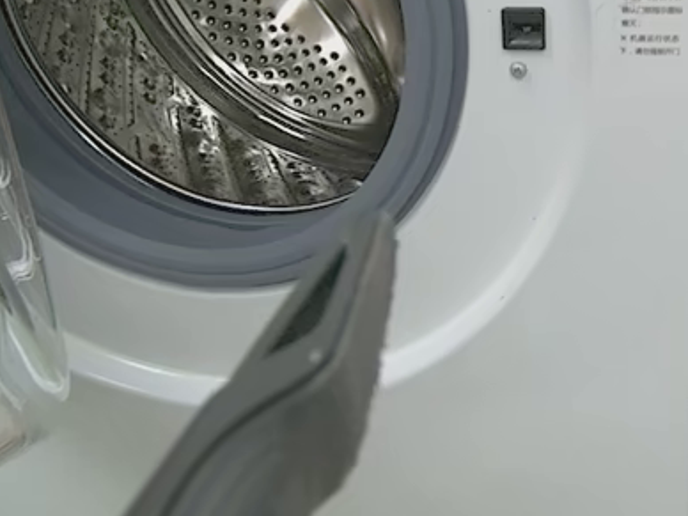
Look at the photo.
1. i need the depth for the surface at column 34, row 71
~25.5 inches
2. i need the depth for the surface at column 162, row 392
~24.8 inches
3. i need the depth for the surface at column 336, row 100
~36.3 inches
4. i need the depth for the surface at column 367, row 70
~35.2 inches
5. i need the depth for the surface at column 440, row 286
~21.0 inches
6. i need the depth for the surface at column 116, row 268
~23.9 inches
